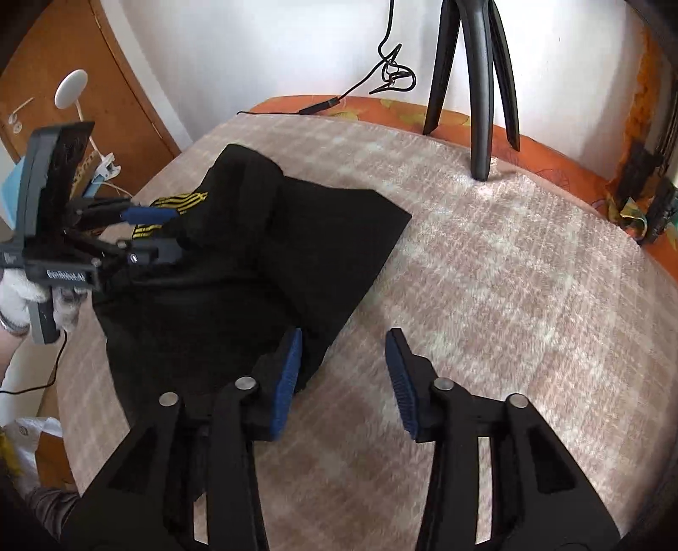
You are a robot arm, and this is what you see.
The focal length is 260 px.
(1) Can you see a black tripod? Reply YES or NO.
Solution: YES.
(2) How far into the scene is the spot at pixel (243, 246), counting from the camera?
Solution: Approx. 6.9 in.
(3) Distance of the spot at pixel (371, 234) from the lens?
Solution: Approx. 6.6 in.
